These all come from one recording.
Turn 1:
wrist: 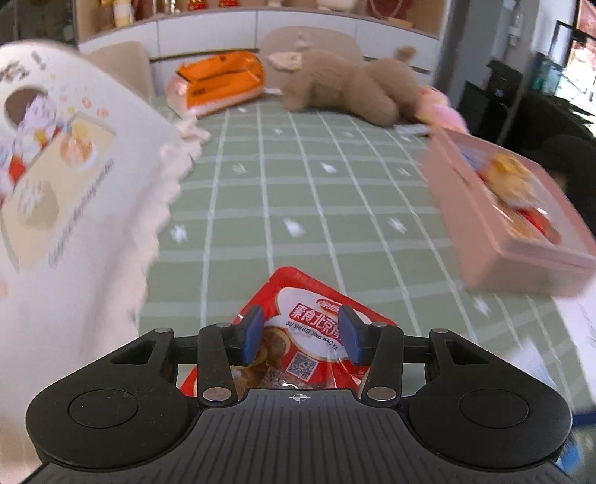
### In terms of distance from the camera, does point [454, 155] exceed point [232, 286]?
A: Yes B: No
A

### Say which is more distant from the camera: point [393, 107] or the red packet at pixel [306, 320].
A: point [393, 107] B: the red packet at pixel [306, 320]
A

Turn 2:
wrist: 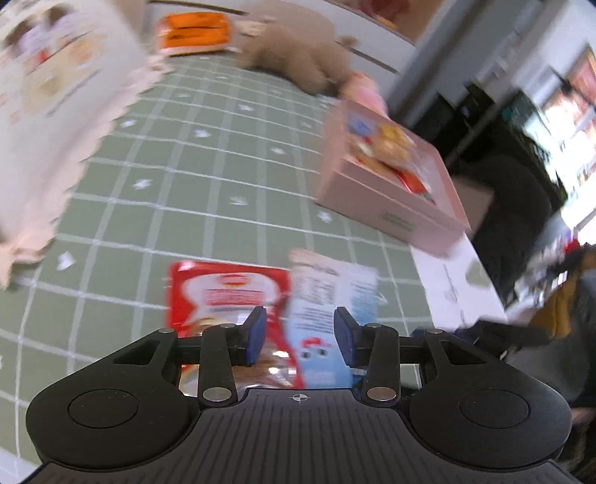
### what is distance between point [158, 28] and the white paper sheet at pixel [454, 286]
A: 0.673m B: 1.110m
A

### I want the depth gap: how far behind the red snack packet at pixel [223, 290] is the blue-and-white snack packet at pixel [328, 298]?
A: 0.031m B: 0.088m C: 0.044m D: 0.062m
A

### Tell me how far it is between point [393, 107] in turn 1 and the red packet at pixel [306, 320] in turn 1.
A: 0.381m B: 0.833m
A

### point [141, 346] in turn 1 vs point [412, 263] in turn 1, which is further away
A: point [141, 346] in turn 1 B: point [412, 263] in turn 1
B

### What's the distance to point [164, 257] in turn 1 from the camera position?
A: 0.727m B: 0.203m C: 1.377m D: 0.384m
B

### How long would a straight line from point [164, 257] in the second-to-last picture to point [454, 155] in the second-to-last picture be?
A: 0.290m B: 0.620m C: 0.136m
A

